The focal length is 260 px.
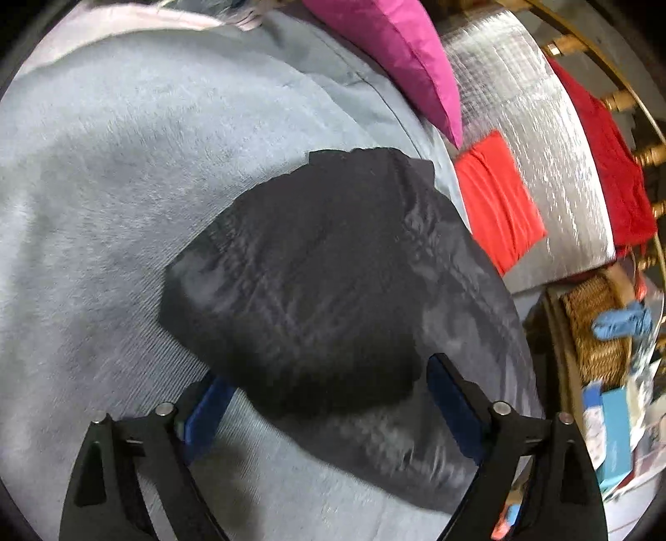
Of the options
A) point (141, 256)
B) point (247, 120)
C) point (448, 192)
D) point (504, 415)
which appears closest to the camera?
point (504, 415)

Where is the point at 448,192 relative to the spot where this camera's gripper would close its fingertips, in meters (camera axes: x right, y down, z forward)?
(0.219, -0.210, 0.291)

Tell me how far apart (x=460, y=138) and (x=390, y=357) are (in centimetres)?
39.9

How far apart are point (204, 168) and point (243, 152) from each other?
3.5 centimetres

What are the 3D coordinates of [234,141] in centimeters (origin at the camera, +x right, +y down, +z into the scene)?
(-6.5, -9.6, 14.1)

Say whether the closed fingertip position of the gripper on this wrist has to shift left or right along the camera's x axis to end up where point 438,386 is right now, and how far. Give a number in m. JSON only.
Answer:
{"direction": "right", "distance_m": 0.046}

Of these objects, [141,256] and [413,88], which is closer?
[141,256]

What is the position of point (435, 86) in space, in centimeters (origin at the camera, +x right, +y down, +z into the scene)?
(15.0, -28.9, 26.2)

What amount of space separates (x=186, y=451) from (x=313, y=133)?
0.824 ft

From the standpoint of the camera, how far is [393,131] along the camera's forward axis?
32.8cm

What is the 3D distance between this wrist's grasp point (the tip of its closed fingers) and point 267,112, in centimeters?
19.4

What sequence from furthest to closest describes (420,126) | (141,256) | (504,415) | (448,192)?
(448,192), (420,126), (141,256), (504,415)

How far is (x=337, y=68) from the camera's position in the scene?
27.7 centimetres

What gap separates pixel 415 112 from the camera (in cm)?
33.6

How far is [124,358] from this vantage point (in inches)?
2.80

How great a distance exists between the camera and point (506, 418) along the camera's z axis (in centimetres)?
6.0

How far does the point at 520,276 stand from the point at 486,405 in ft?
3.306

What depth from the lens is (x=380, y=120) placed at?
317 mm

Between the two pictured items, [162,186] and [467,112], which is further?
[467,112]

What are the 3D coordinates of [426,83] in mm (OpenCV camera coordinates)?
(137, -296, 264)

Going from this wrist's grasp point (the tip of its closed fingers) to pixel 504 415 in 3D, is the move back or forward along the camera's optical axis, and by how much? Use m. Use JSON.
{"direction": "back", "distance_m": 0.068}

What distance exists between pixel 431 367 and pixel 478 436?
0.046 metres

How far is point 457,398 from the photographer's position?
81 mm

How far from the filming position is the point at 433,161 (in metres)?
0.373

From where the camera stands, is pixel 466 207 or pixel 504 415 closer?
pixel 504 415

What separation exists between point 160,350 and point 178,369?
0.036 ft

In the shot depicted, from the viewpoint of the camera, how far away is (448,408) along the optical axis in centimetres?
8.6
